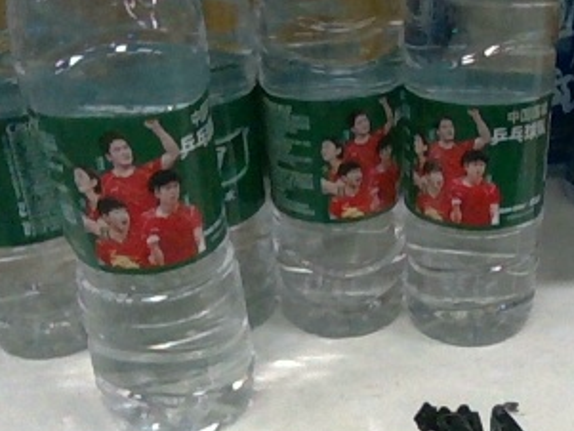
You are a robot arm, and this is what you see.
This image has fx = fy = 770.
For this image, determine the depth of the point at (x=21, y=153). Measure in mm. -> Looks like 321 mm.
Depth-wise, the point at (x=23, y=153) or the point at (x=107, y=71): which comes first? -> Should be the point at (x=107, y=71).
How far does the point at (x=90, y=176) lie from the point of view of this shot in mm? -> Maybe 252 mm.
